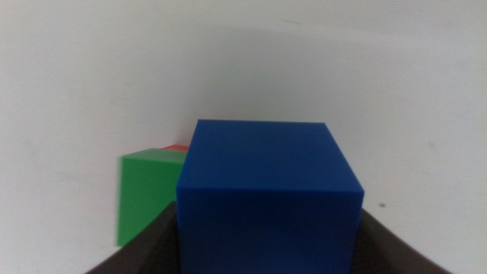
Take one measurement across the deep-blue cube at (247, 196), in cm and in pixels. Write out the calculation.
Actual size ≈ 5.3 cm
Edge pixels: (176, 196), (362, 196)
Size in pixels = 362 − 176 = 186 px
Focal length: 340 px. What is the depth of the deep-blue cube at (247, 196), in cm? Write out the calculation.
Distance = focal length × actual size / size in pixels = 340 × 5.3 / 186 = 9.7 cm
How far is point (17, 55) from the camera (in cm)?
27.8
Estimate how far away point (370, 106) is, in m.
0.270
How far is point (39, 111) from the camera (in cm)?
28.0
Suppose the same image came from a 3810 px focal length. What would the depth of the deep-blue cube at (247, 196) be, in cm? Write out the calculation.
Distance = focal length × actual size / size in pixels = 3810 × 5.3 / 186 = 108.6 cm
